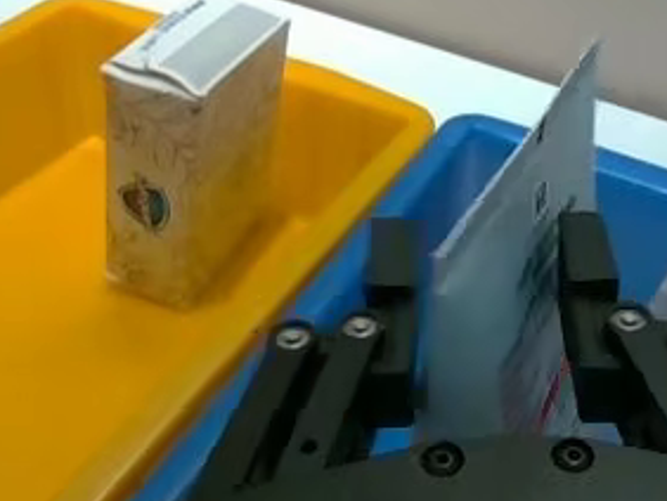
Query: Given 0.3 m, is the tube at pixel <516, 220> nearer the camera than that?
(A) Yes
(B) No
Result: A
Query: How far away from the viewer does point <41, 289> sit?
(A) 1.416 m
(B) 0.710 m
(C) 0.356 m
Result: C
Query: I'd like the distance from the camera to point <325, 41>.
(A) 0.330 m
(B) 0.515 m
Result: B
